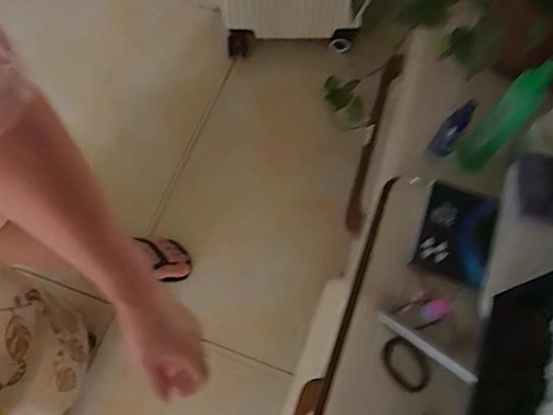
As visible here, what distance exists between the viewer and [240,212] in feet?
4.402

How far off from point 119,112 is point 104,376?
2.659 feet

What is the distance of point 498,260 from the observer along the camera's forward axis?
0.509 meters

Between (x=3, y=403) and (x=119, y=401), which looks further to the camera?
(x=119, y=401)

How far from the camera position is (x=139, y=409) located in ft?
3.089

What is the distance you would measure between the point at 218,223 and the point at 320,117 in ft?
1.401

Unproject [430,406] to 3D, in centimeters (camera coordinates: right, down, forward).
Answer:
(15.5, 20.0, 47.5)

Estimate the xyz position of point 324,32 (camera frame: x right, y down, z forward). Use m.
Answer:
(0.104, -0.379, 1.037)

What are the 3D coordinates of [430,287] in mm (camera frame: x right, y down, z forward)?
(170, 89, 527)

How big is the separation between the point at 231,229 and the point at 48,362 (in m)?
0.681

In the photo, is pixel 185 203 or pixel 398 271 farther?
pixel 185 203

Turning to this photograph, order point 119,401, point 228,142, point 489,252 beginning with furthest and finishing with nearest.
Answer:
point 228,142
point 119,401
point 489,252

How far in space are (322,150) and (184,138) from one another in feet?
1.497

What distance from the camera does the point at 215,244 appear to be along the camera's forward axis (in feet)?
4.459

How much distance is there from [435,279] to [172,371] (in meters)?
0.297

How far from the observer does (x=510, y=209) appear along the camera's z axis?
0.530 metres

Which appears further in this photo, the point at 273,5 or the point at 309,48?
the point at 309,48

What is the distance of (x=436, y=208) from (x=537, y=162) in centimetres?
11.8

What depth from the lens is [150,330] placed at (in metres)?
0.408

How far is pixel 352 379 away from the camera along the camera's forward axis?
0.514 m

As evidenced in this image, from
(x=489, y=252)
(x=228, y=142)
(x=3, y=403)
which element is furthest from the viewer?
(x=228, y=142)

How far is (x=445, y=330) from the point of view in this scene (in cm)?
52.2

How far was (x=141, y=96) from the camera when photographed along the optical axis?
143.5 centimetres
